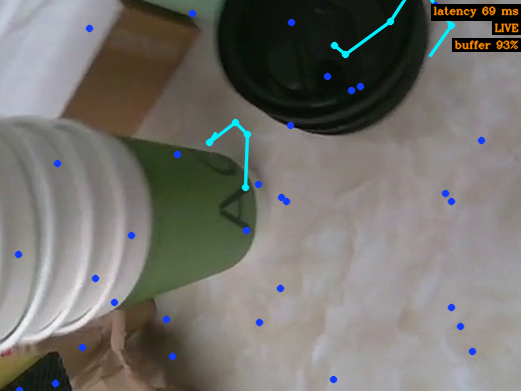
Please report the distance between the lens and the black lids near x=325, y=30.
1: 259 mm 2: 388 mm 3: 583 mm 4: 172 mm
1
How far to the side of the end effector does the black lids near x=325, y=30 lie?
6 mm to the left
